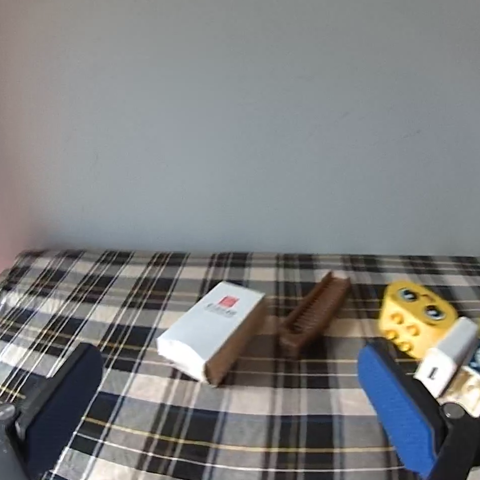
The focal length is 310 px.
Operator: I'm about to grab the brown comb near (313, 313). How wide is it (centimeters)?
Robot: Approx. 2.8 cm.
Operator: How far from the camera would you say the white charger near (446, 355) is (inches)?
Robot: Approx. 5.6 in.
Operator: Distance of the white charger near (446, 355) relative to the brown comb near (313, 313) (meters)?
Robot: Approx. 0.105 m.
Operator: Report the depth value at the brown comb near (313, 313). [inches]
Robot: Approx. 8.8 in.
